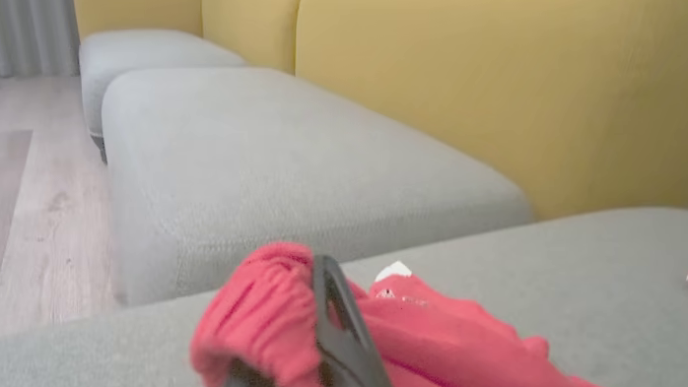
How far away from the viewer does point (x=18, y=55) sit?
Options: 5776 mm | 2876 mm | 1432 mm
2876 mm

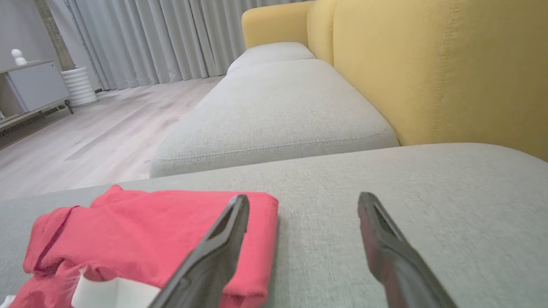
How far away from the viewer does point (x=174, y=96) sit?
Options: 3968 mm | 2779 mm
2779 mm

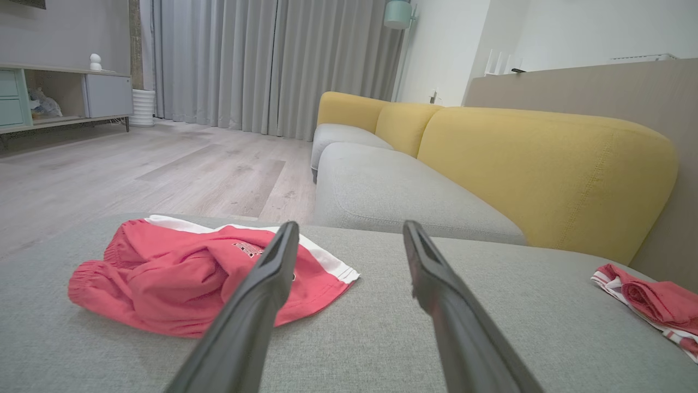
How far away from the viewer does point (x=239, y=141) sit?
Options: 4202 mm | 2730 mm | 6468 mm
2730 mm

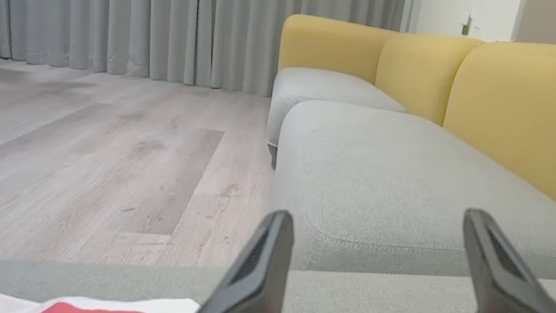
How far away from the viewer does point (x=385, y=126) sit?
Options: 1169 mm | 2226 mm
1169 mm

